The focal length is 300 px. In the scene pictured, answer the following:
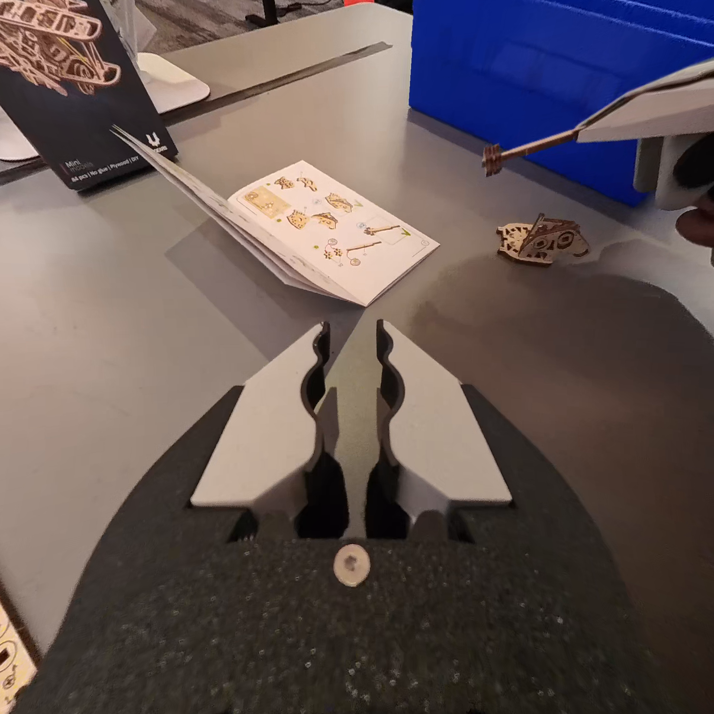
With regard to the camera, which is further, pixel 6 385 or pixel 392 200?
pixel 392 200

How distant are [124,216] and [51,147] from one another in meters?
0.062

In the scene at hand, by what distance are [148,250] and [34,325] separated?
87mm

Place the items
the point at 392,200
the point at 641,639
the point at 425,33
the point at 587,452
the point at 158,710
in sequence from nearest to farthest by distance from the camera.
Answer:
the point at 158,710
the point at 641,639
the point at 587,452
the point at 392,200
the point at 425,33

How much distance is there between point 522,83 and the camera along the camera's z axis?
268 millimetres

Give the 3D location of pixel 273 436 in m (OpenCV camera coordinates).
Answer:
(-0.022, 0.021, 0.078)

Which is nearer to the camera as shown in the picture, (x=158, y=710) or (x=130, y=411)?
(x=158, y=710)

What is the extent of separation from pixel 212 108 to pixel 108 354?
0.320 metres

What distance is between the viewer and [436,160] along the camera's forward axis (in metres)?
0.302

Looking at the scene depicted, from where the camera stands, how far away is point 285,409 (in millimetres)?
86

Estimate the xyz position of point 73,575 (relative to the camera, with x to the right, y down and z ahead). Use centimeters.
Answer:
(-12.5, 9.7, 13.2)

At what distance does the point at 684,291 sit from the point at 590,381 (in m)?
0.127

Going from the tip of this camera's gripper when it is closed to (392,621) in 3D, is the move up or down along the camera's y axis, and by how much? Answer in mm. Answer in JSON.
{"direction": "down", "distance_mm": 53}

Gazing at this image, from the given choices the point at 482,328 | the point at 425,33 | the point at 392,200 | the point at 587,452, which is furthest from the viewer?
the point at 425,33

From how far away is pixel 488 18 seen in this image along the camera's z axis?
9.90 inches

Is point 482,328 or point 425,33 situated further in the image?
point 425,33

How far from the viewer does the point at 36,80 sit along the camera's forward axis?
8.25 inches

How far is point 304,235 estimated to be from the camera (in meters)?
0.239

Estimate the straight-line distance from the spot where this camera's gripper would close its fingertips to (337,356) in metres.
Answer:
0.043

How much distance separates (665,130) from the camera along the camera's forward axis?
147mm

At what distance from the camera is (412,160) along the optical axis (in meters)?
0.302

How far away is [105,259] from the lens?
22.4 cm

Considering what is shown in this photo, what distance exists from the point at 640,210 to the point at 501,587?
36.9 centimetres

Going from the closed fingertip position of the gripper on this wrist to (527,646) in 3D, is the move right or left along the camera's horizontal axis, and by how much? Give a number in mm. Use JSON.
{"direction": "right", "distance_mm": 24}

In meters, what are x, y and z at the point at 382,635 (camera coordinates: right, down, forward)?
(0.004, 0.039, 0.042)

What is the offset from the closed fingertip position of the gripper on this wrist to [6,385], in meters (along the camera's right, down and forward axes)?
(-0.203, 0.031, 0.021)

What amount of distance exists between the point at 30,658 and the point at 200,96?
1.575 feet
